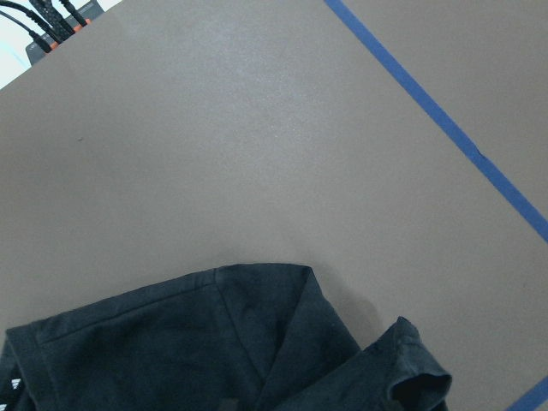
which farther the point at (246,258) vs the point at (372,349): The point at (246,258).
farther of the point at (515,199) and the point at (403,333): The point at (515,199).
lens-to-point at (254,398) distance: 240mm.
viewer distance to the point at (130,384): 256mm.
the point at (190,285) depth value: 258mm.
spatial distance the point at (254,398) to the point at (372,349): 78mm.
